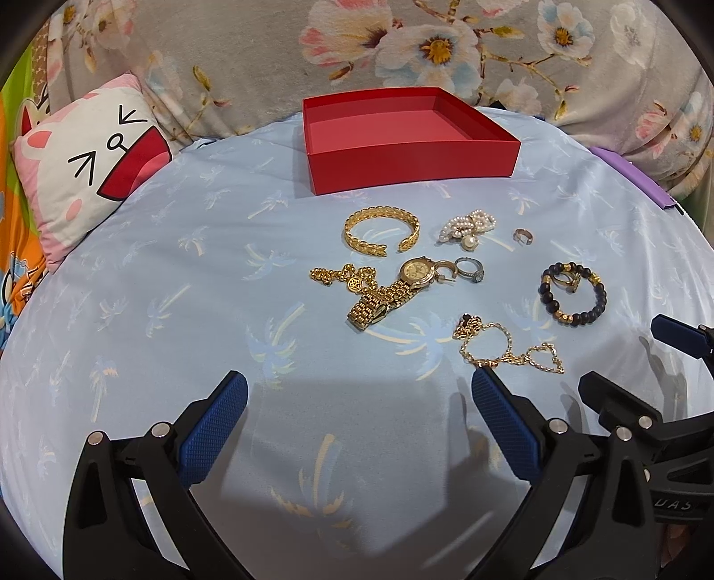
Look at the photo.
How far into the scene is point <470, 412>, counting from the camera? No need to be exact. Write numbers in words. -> eleven centimetres
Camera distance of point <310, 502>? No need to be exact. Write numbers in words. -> nine centimetres
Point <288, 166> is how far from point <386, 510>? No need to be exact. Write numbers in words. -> thirty-seven centimetres
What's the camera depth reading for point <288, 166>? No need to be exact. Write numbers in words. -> thirty-three centimetres
